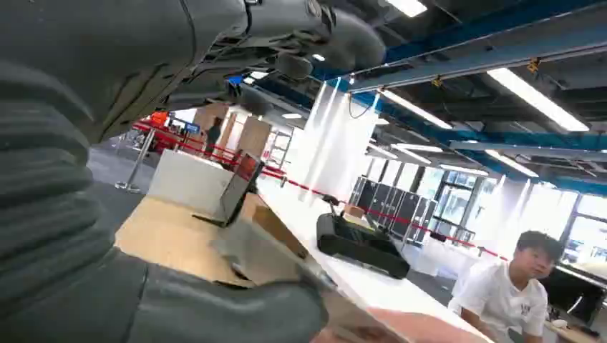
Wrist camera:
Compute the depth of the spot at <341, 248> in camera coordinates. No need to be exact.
58 cm
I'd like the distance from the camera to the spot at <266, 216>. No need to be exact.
97 cm
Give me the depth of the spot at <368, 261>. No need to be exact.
58 cm
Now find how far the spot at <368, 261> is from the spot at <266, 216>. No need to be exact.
46 cm
